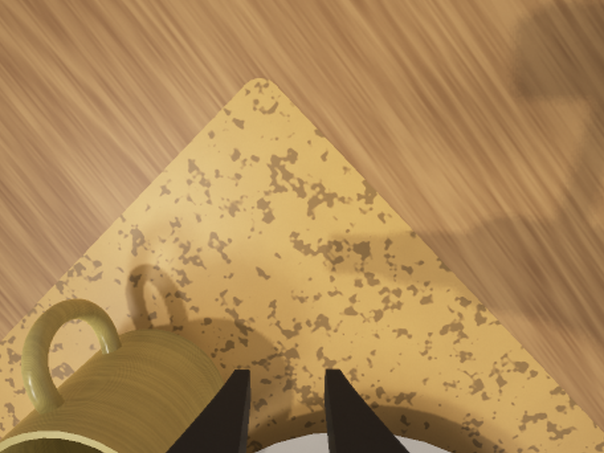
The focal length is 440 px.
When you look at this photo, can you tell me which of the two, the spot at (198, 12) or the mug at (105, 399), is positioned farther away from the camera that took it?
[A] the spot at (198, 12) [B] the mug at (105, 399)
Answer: A
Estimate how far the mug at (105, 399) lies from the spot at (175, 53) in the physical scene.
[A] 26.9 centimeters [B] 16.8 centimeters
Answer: B
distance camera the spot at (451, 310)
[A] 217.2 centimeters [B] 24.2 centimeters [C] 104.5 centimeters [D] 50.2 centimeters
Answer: B
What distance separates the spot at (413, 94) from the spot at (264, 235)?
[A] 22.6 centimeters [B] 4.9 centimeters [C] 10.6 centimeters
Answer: C
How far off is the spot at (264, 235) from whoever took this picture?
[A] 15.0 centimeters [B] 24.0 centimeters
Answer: B
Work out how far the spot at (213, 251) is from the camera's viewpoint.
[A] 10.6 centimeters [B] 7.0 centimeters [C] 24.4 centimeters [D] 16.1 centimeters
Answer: C
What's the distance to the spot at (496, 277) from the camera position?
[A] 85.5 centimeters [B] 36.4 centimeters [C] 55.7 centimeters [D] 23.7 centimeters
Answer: D
